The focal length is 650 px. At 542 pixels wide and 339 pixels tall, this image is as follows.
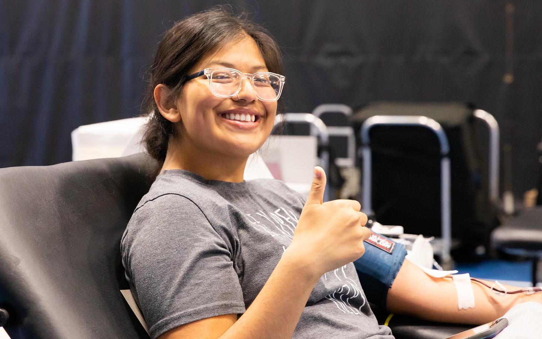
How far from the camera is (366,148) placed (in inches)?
152

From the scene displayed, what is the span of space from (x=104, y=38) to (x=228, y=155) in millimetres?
4822

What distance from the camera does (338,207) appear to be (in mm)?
1016

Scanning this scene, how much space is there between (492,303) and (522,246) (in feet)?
5.30

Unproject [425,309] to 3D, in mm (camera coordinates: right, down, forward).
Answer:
(322, 290, 1365)

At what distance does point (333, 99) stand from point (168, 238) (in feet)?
14.4

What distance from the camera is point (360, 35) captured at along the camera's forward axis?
5.16m

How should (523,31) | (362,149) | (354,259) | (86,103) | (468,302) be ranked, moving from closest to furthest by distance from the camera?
(354,259) → (468,302) → (362,149) → (523,31) → (86,103)

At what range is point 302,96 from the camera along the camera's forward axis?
531 cm

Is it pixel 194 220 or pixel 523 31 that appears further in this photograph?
pixel 523 31

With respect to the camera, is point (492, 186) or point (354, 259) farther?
point (492, 186)

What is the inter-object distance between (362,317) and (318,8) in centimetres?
435

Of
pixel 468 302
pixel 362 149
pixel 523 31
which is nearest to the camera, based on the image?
pixel 468 302

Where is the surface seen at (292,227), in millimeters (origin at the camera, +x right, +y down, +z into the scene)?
(40, 110, 1228)

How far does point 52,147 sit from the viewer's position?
5829mm

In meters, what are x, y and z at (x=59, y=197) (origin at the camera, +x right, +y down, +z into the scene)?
(-0.35, 0.05, 1.07)

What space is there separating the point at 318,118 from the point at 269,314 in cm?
442

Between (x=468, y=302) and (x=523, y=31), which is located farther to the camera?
(x=523, y=31)

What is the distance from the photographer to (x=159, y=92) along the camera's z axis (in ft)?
4.15

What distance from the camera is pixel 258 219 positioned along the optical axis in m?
1.18

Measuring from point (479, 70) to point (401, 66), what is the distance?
0.58 meters

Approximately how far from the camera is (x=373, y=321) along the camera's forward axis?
1.22 metres

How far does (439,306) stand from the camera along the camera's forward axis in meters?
1.37
